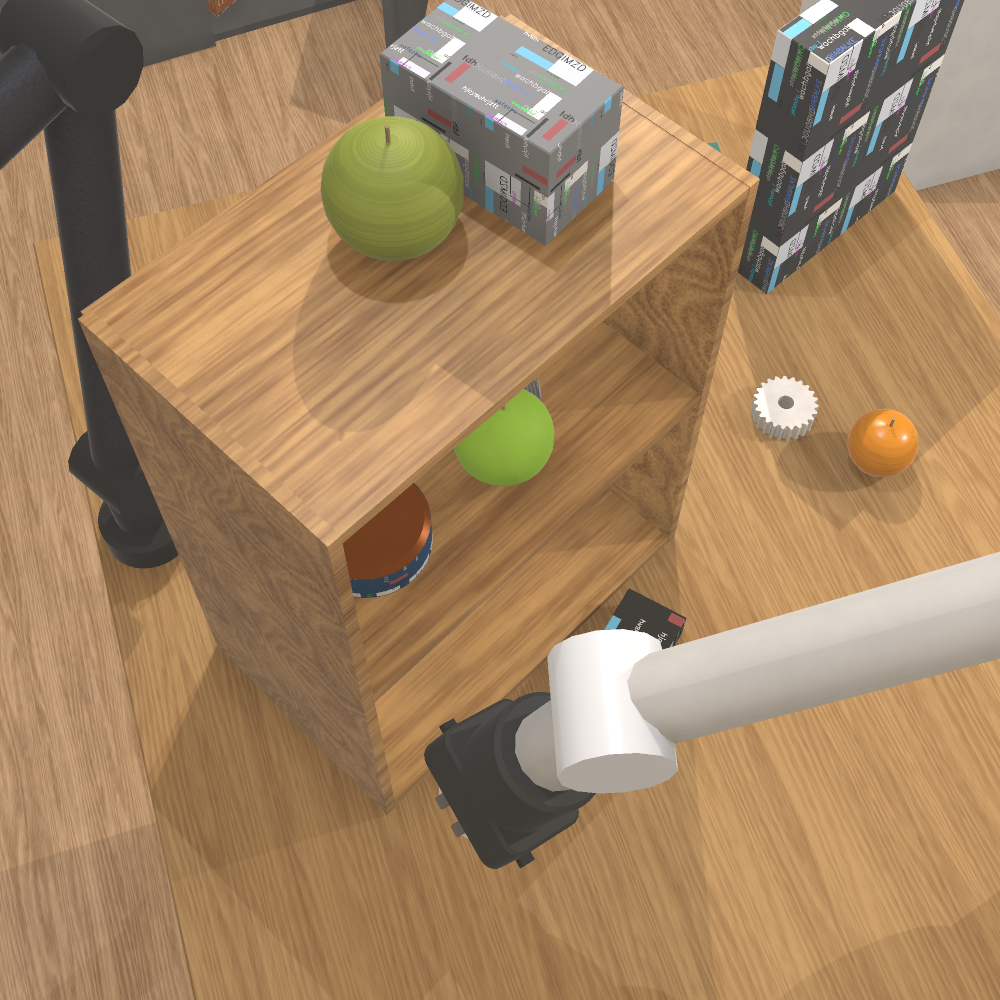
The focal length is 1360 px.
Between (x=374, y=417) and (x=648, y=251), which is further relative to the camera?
(x=648, y=251)

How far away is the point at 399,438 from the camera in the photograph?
702mm

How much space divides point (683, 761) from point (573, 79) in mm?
557

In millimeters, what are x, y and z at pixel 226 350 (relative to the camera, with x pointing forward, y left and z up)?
(730, 147, 80)

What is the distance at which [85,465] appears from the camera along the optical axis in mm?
1060

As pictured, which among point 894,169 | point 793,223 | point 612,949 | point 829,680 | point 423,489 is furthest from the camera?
point 894,169

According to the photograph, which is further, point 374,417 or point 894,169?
point 894,169

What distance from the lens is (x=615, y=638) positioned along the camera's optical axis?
28.18 inches

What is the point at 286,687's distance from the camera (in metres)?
1.006

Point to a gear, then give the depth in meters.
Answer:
(775, 404), 1.215 meters

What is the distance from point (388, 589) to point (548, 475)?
14.2 cm

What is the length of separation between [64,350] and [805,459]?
27.09 inches

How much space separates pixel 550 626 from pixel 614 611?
0.189 ft

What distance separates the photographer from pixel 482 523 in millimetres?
920

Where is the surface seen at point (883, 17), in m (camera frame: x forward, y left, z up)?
(1.085, -0.306, 0.385)

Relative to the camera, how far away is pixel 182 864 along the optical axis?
1.025 meters

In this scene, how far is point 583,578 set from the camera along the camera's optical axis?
1138 millimetres

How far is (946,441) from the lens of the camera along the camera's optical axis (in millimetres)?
1219
